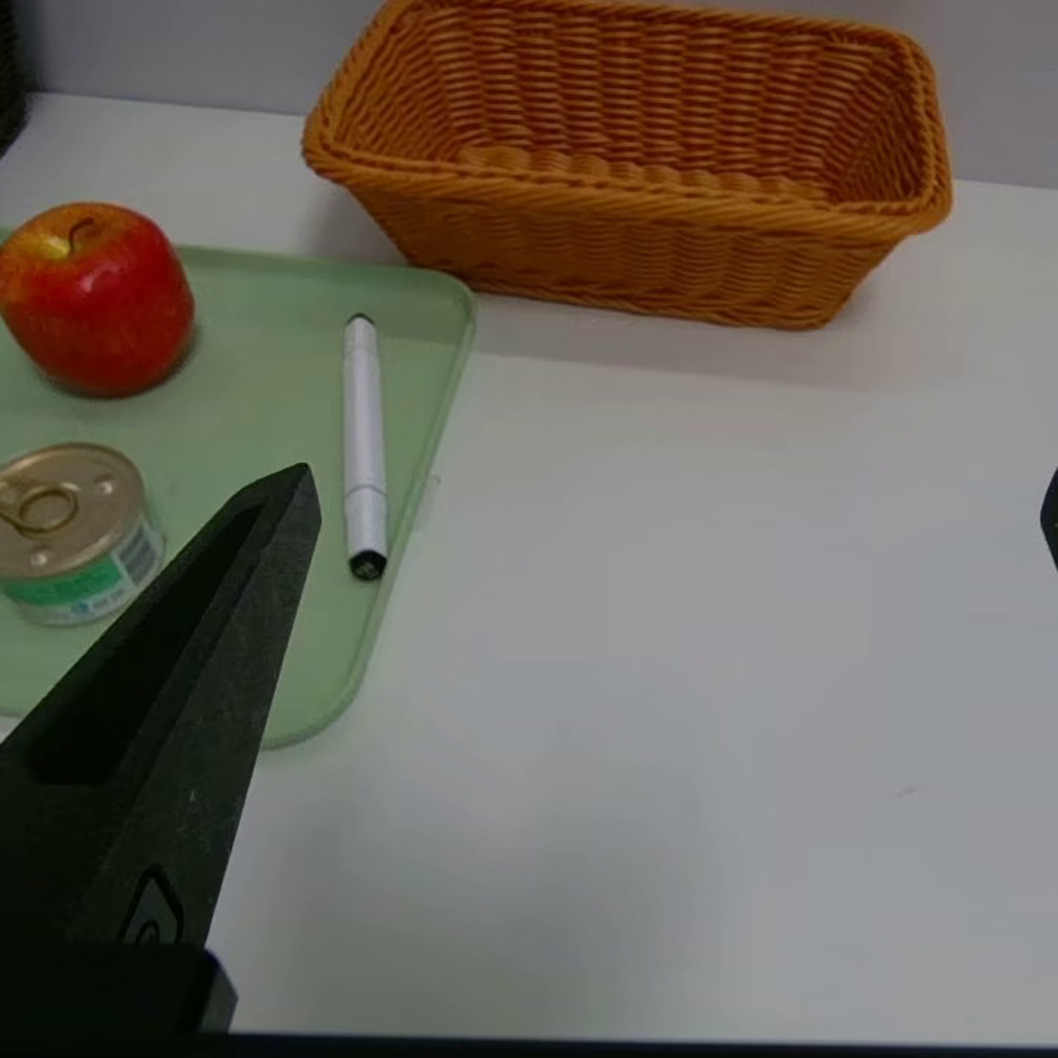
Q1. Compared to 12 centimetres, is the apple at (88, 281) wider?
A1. No

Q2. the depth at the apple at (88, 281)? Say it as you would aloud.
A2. Thirty-nine centimetres

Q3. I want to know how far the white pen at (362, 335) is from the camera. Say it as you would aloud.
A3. Forty-four centimetres

